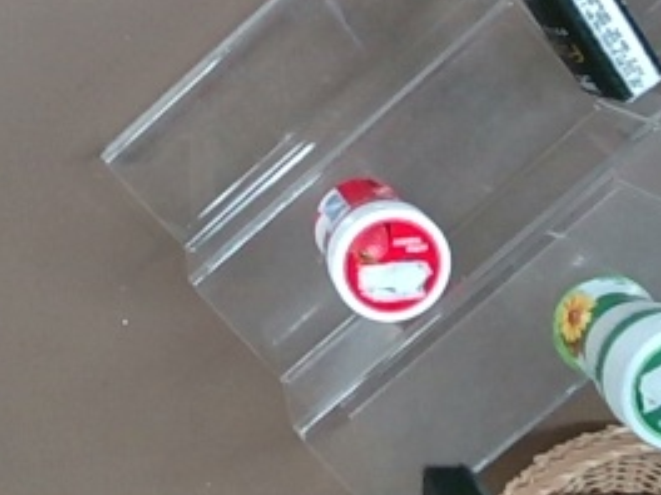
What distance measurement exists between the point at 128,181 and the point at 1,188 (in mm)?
78

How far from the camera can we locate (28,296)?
604 mm

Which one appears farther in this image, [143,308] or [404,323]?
[143,308]

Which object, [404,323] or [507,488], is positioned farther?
[507,488]

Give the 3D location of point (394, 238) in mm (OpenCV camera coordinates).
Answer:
(26, -4, 423)

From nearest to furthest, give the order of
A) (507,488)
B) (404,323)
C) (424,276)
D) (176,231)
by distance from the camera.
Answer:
(424,276)
(404,323)
(176,231)
(507,488)

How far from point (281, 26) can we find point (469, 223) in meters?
0.166

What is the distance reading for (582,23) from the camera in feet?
1.436

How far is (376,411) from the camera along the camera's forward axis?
55.8cm

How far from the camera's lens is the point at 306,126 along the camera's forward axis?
23.39 inches

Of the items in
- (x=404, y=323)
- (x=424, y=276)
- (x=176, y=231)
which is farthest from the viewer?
(x=176, y=231)

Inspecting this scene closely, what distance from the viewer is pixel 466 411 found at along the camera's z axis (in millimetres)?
563

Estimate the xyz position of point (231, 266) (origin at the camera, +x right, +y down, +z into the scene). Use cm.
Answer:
(-6.0, 1.1, 60.1)

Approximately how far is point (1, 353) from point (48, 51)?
192mm

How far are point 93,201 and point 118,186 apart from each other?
0.018 metres

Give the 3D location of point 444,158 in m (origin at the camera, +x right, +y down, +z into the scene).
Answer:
(0.068, -0.054, 0.608)

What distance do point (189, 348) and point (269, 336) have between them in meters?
0.054

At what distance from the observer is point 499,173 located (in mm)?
616

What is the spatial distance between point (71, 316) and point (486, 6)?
313 mm

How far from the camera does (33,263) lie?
599mm

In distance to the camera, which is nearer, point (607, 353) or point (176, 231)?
point (607, 353)

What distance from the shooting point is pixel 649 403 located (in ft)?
1.347

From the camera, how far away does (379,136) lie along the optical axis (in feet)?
1.956
